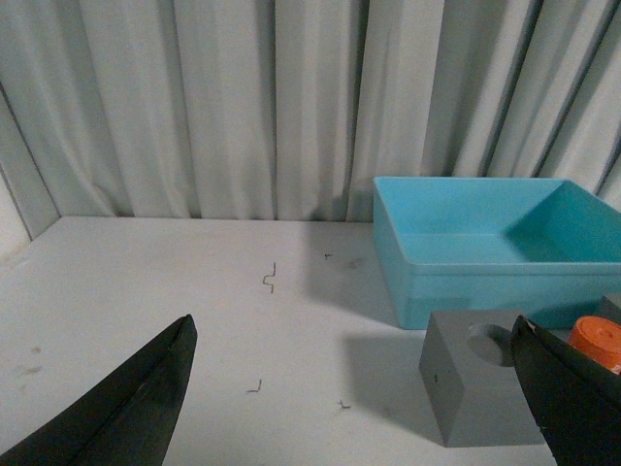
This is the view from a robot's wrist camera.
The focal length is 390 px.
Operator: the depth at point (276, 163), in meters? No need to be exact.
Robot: 0.63 m
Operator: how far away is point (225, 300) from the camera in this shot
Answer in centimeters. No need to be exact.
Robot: 51 cm
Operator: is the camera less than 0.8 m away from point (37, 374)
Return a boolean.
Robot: true
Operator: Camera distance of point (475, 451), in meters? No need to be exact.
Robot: 0.34 m
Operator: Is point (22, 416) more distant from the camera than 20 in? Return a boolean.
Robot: false
